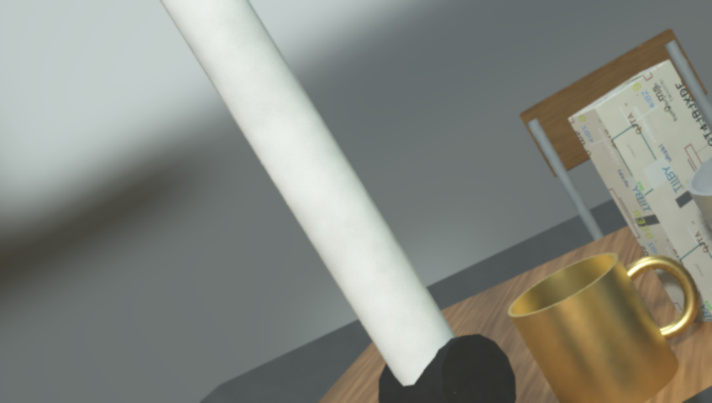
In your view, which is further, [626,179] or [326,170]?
[626,179]

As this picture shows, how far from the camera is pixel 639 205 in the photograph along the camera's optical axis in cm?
66.4

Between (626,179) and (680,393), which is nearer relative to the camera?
(680,393)

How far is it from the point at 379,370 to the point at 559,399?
0.466m

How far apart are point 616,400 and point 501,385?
5.67 inches

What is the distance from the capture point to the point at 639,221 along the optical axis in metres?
0.673

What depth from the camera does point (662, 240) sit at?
0.662 meters

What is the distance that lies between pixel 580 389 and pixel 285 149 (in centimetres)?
27.7

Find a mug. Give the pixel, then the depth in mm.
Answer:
(602, 330), 597 mm

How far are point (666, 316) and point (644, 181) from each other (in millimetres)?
134

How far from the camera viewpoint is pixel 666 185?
66.1 centimetres

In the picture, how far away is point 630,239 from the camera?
39.78 inches

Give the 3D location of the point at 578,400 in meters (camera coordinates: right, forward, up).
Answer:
(0.152, 0.614, -0.136)

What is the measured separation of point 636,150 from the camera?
0.657m

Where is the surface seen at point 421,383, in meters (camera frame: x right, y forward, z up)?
(0.036, 0.488, -0.098)

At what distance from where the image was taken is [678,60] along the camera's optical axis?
2199 millimetres

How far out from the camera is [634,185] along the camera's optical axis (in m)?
0.657

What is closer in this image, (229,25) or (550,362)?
(229,25)
